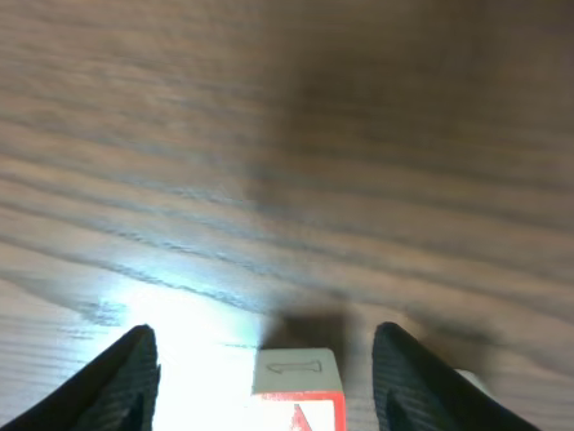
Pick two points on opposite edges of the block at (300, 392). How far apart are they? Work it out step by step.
Real span ≈ 2.9 cm
Endpoints: (252, 392), (343, 392)
Apparent span = 343 - 252 = 91 px
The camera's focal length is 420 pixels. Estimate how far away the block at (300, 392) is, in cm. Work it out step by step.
Distance from the camera = focal length * real span / apparent span = 420 * 2.9 / 91 = 13.4 cm
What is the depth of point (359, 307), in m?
0.158
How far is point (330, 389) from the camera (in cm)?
13.3
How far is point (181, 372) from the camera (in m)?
0.164
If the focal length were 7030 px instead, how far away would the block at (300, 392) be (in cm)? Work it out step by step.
Distance from the camera = focal length * real span / apparent span = 7030 * 2.9 / 91 = 224.0 cm
